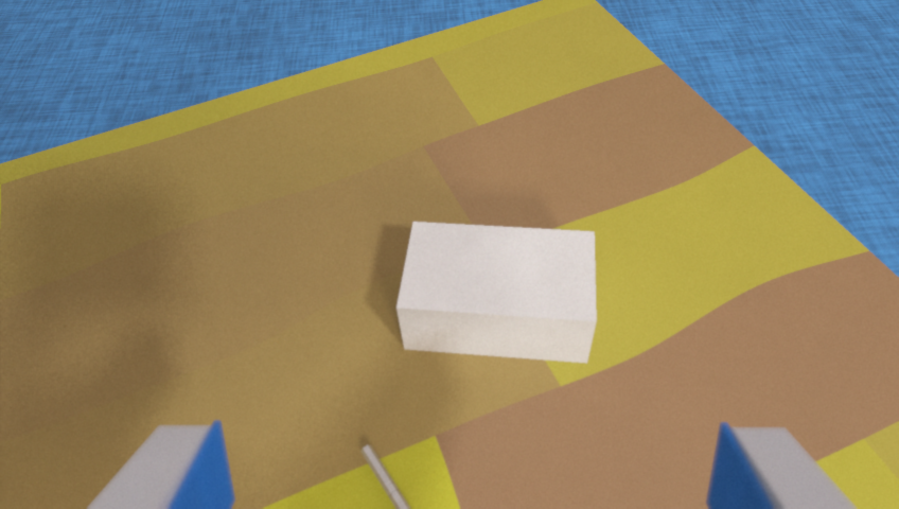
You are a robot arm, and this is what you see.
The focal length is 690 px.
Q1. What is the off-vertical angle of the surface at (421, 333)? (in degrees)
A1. ~0°

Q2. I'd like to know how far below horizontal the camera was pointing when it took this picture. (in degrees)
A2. ~51°

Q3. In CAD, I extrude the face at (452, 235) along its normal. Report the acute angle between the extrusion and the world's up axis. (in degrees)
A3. ~0°

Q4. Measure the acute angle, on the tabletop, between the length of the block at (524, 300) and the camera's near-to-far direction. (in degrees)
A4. ~80°

